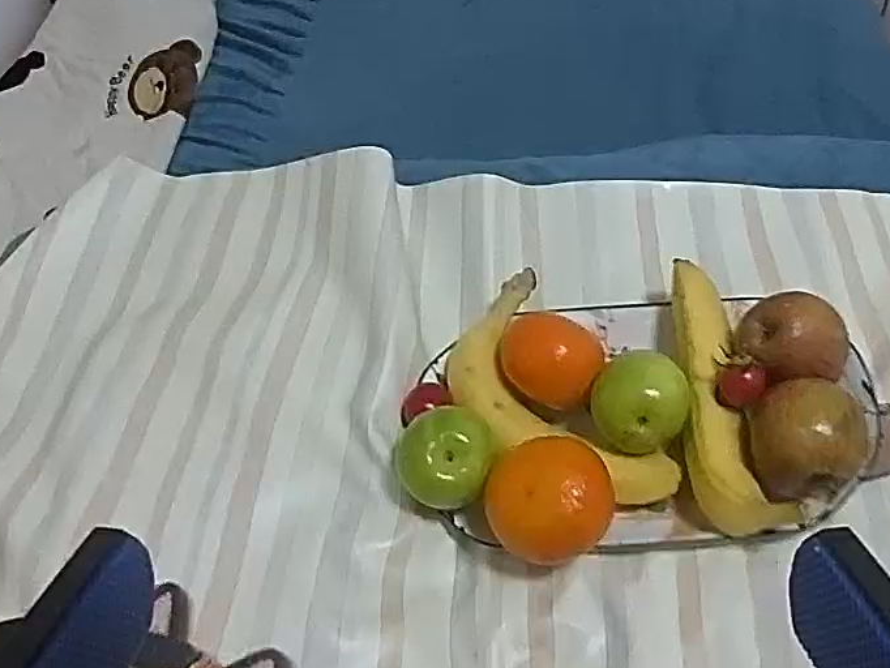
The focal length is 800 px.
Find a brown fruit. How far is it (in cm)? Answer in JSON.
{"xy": [805, 427], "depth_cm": 37.6}
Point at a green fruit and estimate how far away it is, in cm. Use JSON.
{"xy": [444, 450], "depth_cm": 40.3}
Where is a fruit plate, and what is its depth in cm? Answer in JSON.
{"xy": [625, 326], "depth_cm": 49.6}
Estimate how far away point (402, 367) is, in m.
0.483
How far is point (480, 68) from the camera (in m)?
1.217
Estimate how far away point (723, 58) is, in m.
1.201
